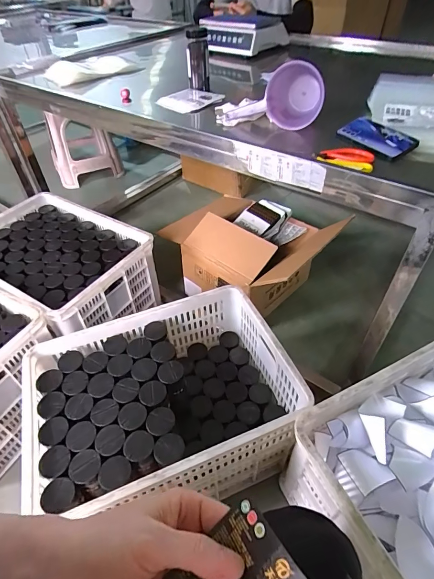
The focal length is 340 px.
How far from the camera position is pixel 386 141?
68.8cm

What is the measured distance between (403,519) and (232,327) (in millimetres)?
614

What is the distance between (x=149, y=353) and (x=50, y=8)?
6.732 ft

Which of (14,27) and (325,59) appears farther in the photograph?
(14,27)

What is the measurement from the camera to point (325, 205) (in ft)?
5.879

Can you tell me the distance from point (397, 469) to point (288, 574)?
1.764 feet

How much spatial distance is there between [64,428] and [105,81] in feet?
3.486

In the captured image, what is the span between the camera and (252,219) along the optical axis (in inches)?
51.74

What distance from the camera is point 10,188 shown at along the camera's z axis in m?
1.818

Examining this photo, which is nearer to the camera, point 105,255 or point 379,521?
point 379,521

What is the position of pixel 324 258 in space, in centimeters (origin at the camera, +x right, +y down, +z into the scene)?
(49.7, -14.4, 157.2)

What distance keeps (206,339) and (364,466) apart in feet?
1.869

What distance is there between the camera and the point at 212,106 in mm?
922

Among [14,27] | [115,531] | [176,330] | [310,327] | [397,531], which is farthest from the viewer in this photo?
[14,27]

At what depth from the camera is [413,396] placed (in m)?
0.800

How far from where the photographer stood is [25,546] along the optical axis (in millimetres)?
250

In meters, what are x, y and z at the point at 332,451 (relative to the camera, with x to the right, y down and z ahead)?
(0.236, 0.329, 0.693)

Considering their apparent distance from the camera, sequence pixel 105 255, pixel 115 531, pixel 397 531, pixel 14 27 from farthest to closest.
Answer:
pixel 14 27 > pixel 105 255 > pixel 397 531 > pixel 115 531

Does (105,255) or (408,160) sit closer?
(408,160)

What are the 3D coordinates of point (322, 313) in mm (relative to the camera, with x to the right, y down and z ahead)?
(414, 93, 1338)

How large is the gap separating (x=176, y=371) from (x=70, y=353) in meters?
0.291

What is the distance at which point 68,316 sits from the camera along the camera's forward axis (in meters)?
0.958

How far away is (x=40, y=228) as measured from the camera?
4.110ft
